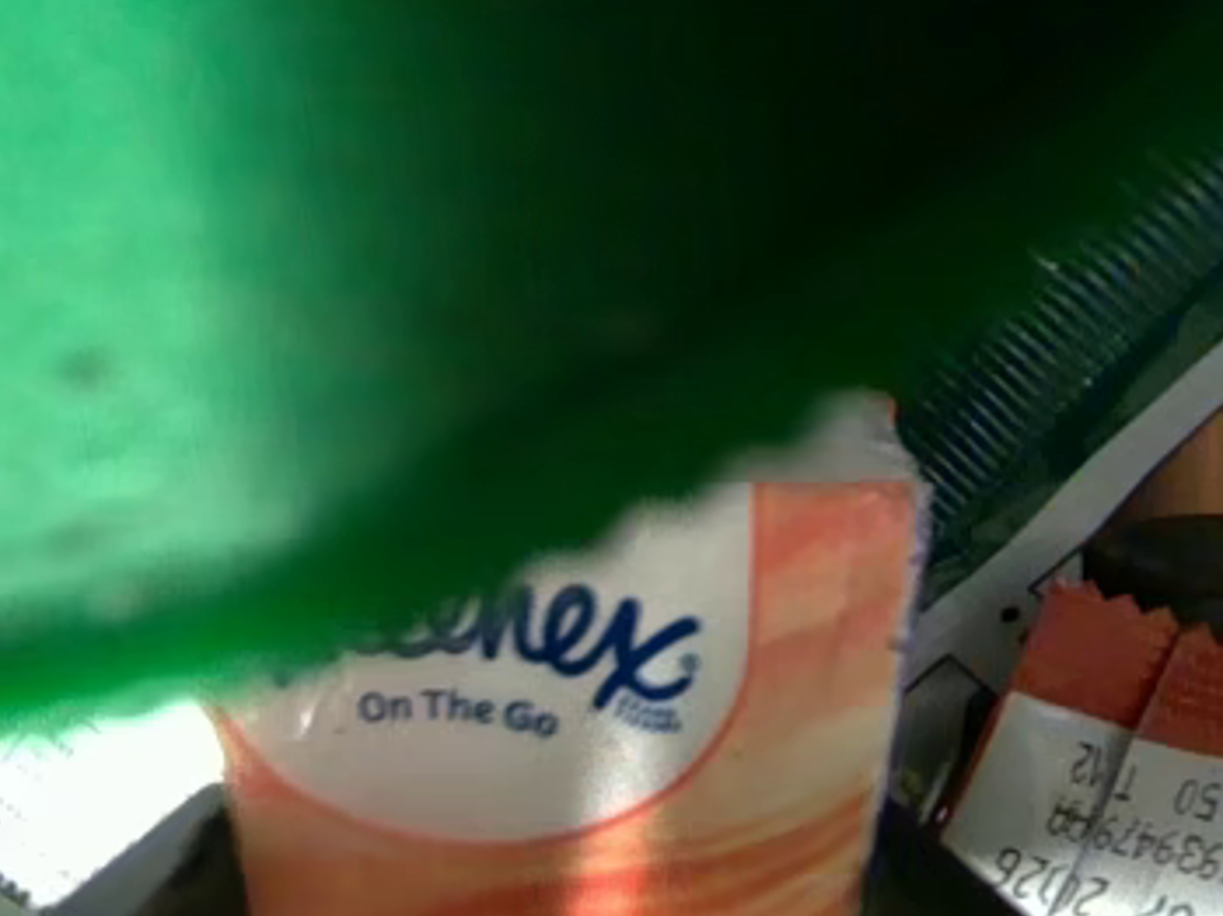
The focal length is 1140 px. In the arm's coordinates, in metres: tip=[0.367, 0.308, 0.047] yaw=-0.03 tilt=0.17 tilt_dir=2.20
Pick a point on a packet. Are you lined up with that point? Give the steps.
Packet: pixel (560, 795)
Spot straight below the gripper: (519, 843)
Gap right in the picture ~ 0.005 m
Gap up in the picture ~ 0.016 m
Picture right, in the arm's axes = (cos(yaw), sin(yaw)) = (cos(-0.03), sin(-0.03)) = (1.000, -0.030)
Picture up, in the arm's axes = (-sin(yaw), cos(yaw)) = (0.030, 1.000)
Move = gap right * picture right + gap up * picture up = 0.005 * (1.000, -0.030) + 0.016 * (0.030, 1.000) = (0.005, 0.016) m
Goal = tip + move = (0.367, 0.308) + (0.005, 0.016) = (0.372, 0.324) m
Length of the move = sqrt(0.005**2 + 0.016**2) = 0.017 m
Lined up (within 0.02 m)? 0.017 < 0.02, so yes
